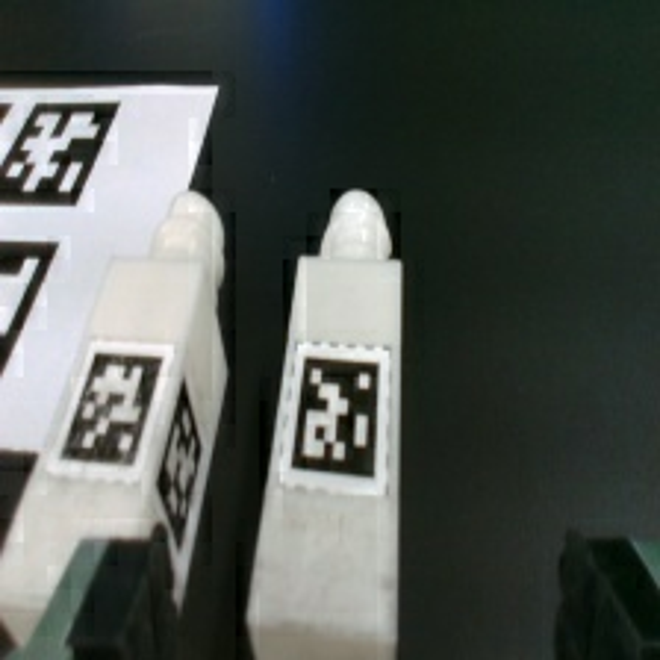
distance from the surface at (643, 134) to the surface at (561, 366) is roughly 94 millimeters
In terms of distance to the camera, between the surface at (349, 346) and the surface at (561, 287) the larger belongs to the surface at (561, 287).
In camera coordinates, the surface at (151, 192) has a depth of 208 millimeters.
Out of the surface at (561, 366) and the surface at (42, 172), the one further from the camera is the surface at (42, 172).
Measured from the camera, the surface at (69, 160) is 222 millimeters away.
